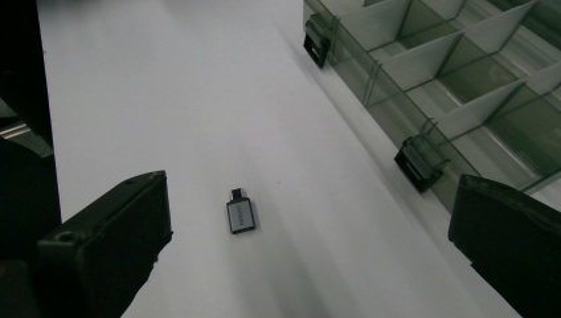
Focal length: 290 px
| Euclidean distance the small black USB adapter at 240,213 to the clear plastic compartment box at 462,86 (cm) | 17 |
